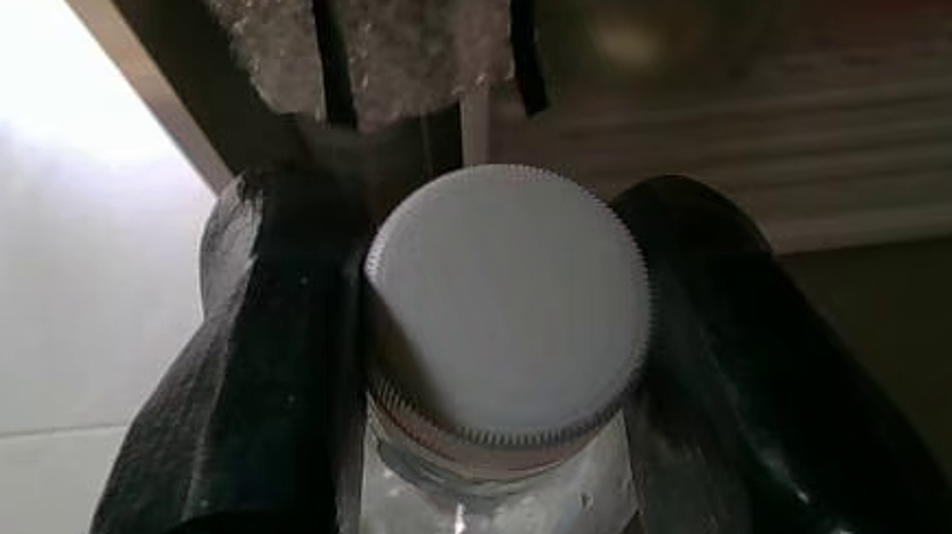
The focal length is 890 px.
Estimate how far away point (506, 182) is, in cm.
8.4
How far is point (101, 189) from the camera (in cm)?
83.7
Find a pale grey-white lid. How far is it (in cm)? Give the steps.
Position in the image: (504, 274)
Edges: (500, 164), (518, 444)
Size in the image = sqrt((518 - 500)^2 + (444 - 164)^2) = 281 px
Physical size: about 2.6 cm
Distance = focal length * physical size / size in the image = 890 * 2.6 / 281 = 8.2 cm
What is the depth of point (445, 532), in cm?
10.6
